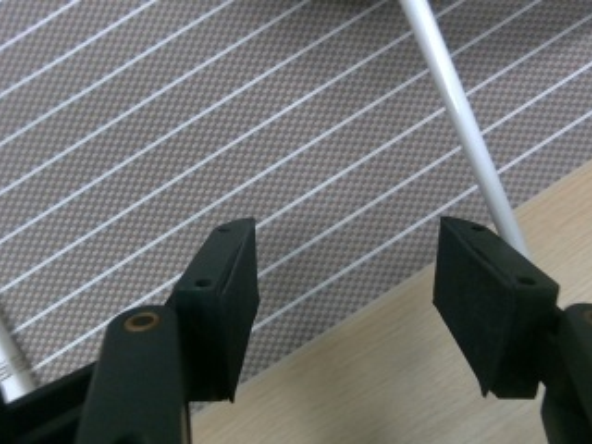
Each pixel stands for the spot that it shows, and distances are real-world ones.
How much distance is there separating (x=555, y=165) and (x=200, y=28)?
11.8cm

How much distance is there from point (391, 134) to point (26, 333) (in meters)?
0.127

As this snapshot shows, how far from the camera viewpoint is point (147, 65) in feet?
0.416

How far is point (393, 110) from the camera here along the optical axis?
122 millimetres

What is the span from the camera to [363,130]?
12.3 centimetres

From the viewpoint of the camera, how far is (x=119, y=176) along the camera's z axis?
0.414ft

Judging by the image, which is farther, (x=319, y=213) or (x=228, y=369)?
(x=319, y=213)

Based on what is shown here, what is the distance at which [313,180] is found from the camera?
123 mm

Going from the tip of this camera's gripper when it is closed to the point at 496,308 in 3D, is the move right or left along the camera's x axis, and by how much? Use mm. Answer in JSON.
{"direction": "right", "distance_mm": 21}

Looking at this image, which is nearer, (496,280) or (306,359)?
(496,280)

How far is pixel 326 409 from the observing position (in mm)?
121

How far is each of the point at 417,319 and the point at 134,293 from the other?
87 millimetres

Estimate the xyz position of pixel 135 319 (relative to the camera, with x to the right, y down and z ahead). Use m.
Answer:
(-0.027, 0.016, 0.069)

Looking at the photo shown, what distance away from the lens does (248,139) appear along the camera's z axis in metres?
0.124

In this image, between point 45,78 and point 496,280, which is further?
point 45,78

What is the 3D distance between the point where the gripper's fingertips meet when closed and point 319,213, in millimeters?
17

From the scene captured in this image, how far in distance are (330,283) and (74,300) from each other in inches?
3.07

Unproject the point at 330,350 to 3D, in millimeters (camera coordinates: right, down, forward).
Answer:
(11, 39, 122)

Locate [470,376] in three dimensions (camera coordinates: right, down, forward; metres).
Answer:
(0.054, 0.047, 0.119)

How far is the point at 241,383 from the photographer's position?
12.3 centimetres

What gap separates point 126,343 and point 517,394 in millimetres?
70

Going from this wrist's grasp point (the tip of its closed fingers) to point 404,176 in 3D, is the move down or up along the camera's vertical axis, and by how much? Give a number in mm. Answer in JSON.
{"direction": "up", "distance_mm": 22}

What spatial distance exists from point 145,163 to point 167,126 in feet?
0.043

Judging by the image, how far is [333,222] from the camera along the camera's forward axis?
0.402 feet

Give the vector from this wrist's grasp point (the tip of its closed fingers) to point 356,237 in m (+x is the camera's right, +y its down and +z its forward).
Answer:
(0.002, -0.003, 0.009)
